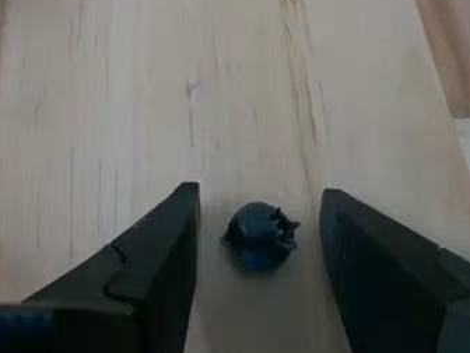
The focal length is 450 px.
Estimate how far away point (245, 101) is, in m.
0.123
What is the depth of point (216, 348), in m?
0.098
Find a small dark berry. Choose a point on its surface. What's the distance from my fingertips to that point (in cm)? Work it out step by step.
Where the fingertips would meet: at (268, 213), depth: about 11.0 cm
Small dark berry: at (259, 234), depth: about 9.9 cm
Ahead = object depth - fingertip depth = 9.9 - 11.0 = -1.1 cm
Right of the fingertips: about -0.3 cm
Down from the fingertips: about 0.3 cm
Total distance = sqrt(ahead^2 + right^2 + down^2) = sqrt((-1.1)^2 + (-0.3)^2 + 0.3^2) = 1.2 cm
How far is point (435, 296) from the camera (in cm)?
6.0
